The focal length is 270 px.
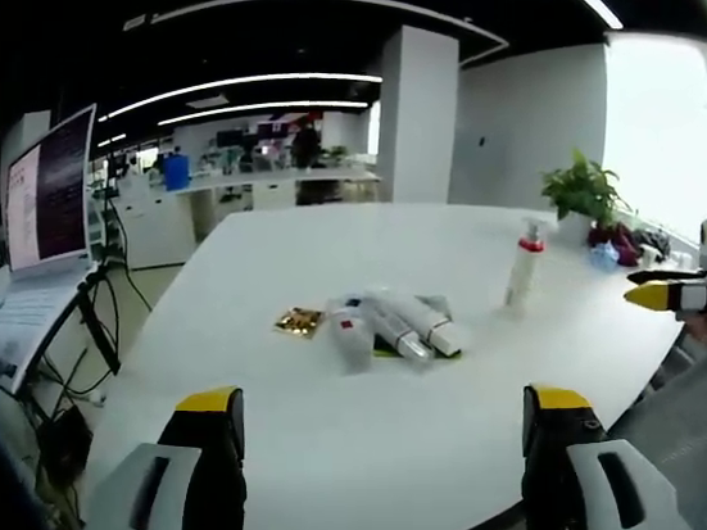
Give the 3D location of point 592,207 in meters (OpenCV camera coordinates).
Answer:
(0.826, -0.216, 0.660)

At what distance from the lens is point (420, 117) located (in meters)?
2.498

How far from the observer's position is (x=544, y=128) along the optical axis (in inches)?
76.28

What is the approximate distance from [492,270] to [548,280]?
15.0 centimetres

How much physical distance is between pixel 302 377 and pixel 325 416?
0.063 metres

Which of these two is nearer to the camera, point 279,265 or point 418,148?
point 279,265

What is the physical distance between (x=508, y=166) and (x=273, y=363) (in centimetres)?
308.5

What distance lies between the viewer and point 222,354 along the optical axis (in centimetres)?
32.3

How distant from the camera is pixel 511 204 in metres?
2.582

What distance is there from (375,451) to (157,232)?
2.775 m

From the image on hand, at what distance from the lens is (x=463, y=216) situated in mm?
1078

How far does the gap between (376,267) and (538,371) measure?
1.254ft

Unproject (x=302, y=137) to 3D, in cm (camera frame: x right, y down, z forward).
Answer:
(-82.9, -197.6, 386.5)

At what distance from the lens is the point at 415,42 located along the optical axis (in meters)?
2.081

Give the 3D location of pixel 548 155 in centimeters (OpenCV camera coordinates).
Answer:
(185.4, -109.0, 197.3)

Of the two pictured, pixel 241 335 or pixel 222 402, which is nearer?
pixel 222 402

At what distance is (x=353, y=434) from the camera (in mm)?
226

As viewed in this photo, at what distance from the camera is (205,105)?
14.751ft

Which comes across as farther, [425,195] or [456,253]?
[425,195]

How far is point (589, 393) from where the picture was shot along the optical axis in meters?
0.222

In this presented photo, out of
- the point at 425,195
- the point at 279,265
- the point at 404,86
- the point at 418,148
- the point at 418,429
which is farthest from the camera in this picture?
the point at 425,195

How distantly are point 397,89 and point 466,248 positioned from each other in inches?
97.02

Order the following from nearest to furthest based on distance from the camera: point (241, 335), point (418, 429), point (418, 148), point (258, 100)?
point (418, 429) → point (241, 335) → point (418, 148) → point (258, 100)
